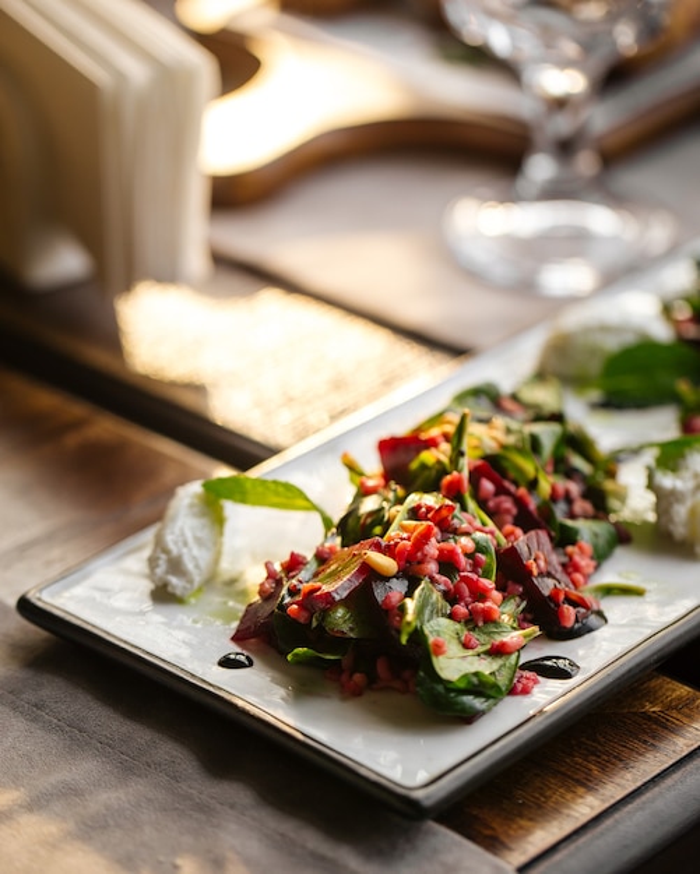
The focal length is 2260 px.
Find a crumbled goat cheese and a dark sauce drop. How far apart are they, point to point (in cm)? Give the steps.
Crumbled goat cheese: pixel (601, 334), depth ~ 79.4 cm
Dark sauce drop: pixel (552, 668), depth ~ 61.8 cm
Gap across the image ~ 10.5 cm
Depth gap = 79.4 - 61.8 = 17.6 cm
Total distance = sqrt(gap across the image**2 + depth gap**2) = sqrt(10.5**2 + 17.6**2) = 20.5 cm
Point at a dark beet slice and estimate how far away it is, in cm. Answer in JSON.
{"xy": [548, 588], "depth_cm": 63.9}
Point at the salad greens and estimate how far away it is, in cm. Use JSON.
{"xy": [447, 553], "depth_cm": 62.1}
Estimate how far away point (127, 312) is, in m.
0.890
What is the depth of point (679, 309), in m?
0.842
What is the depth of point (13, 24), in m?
0.837
